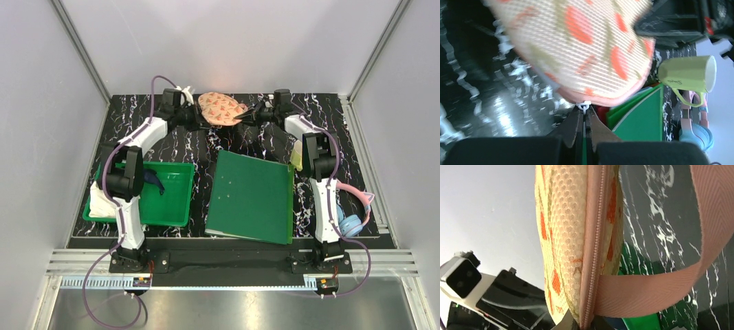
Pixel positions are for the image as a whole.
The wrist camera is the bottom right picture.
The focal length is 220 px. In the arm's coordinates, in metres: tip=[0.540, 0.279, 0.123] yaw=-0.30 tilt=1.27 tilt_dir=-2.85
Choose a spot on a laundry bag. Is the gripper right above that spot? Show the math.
Laundry bag: pixel (562, 222)
Where the gripper would land: (728, 247)
Error right in the picture ≈ -0.038 m
Error up in the picture ≈ 0.052 m
Picture right, in the arm's axes = (cos(yaw), sin(yaw)) = (cos(-0.30), sin(-0.30)) = (0.955, -0.296)
Picture up, in the arm's axes = (-sin(yaw), cos(yaw)) = (0.296, 0.955)
Move = error right × picture right + error up × picture up = -0.038 × (0.955, -0.296) + 0.052 × (0.296, 0.955) = (-0.021, 0.061) m
Goal = tip + move = (0.540, 0.279) + (-0.021, 0.061) = (0.519, 0.340) m
Length of the move = √((-0.021)² + 0.061²) = 0.065 m
Lined up (within 0.02 m)? 0.065 ≥ 0.02, so no
